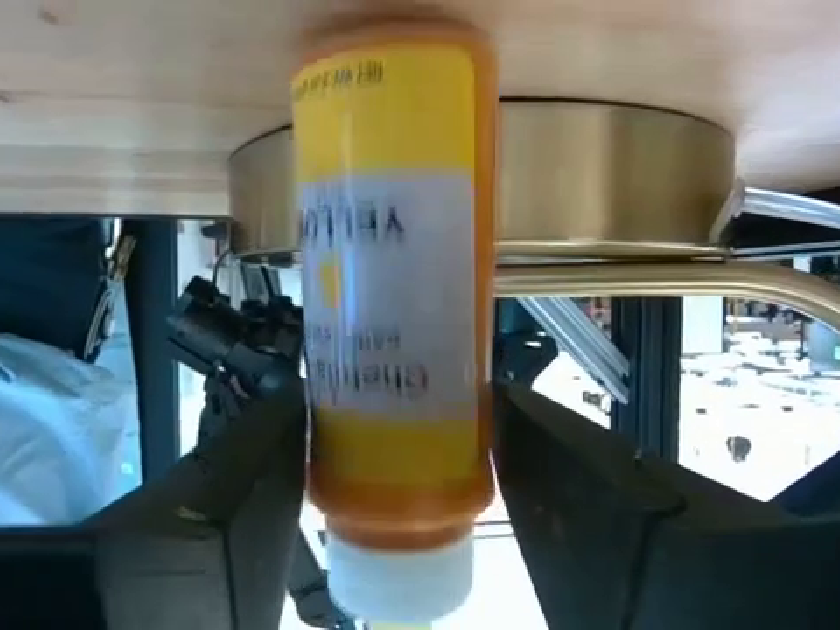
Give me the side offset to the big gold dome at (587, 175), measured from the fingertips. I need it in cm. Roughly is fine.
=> To line the gripper up with the big gold dome at (587, 175), it needs to move 4 centimeters right.
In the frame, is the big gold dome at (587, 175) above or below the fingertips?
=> The big gold dome at (587, 175) appears above the fingertips in the frame.
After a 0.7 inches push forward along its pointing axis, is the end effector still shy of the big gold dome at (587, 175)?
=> Yes.
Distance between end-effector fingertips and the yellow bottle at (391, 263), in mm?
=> Measured from the fingertips, the yellow bottle at (391, 263) is 35 millimeters away.
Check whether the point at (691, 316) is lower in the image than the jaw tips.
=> No.
